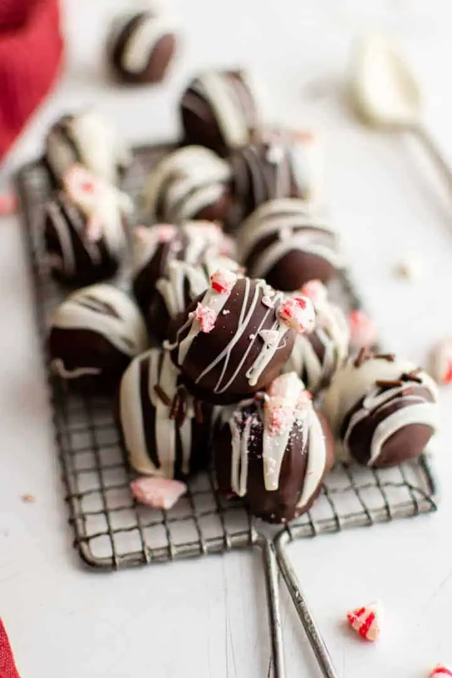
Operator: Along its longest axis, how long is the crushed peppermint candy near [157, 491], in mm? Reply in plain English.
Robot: Roughly 15 mm at its longest.
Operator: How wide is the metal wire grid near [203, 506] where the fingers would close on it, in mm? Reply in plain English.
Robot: I'd say 105 mm.
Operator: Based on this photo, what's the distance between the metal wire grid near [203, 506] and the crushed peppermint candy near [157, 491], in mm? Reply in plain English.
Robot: Just about 14 mm.
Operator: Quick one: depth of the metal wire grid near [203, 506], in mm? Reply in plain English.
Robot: Somewhere near 362 mm.
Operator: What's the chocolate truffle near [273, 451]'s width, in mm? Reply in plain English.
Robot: About 31 mm.
